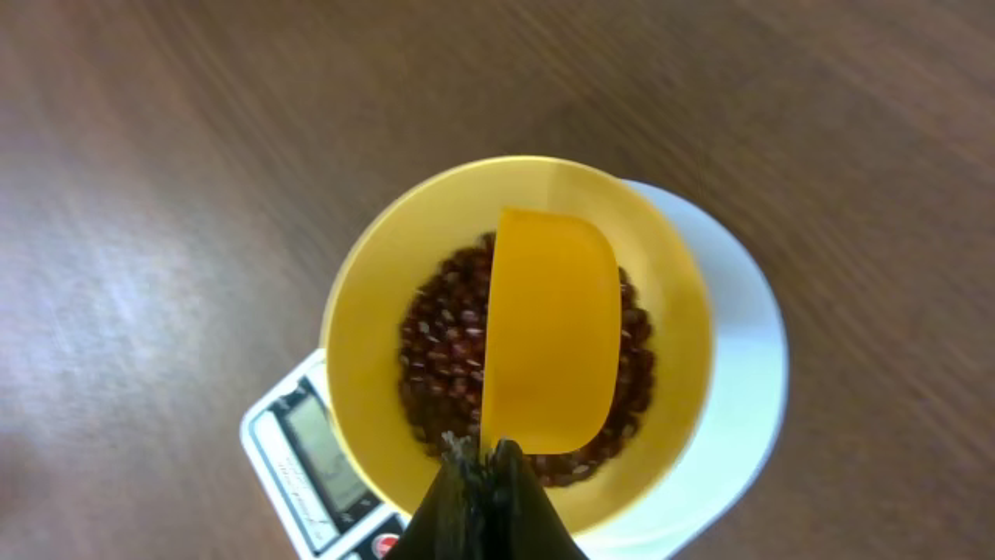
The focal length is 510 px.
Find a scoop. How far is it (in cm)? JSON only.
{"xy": [554, 305], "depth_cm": 11.4}
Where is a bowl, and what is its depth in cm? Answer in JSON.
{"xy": [432, 223], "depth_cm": 17.9}
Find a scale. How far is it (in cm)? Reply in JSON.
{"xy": [339, 523], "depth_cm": 20.9}
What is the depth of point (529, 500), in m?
0.068
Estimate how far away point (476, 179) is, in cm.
17.3
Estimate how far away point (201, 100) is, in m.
0.325
